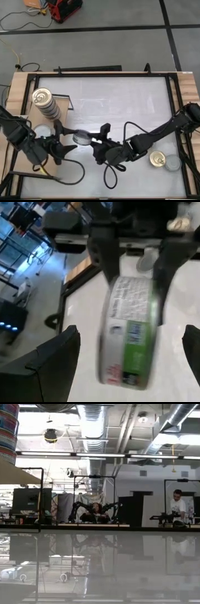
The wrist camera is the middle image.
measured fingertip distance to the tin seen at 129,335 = 0.005m
